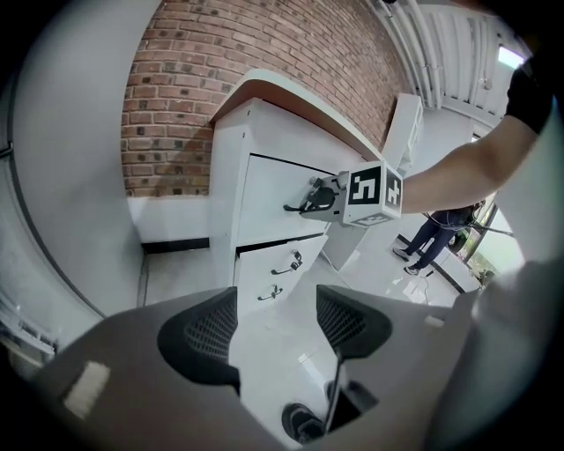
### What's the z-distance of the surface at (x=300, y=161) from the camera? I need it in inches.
9.4 inches.

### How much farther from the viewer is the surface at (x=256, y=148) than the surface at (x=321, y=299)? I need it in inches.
3.9 inches.

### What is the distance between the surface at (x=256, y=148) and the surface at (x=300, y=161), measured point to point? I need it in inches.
3.6 inches.

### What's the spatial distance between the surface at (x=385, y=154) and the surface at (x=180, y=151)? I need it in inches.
76.3 inches.

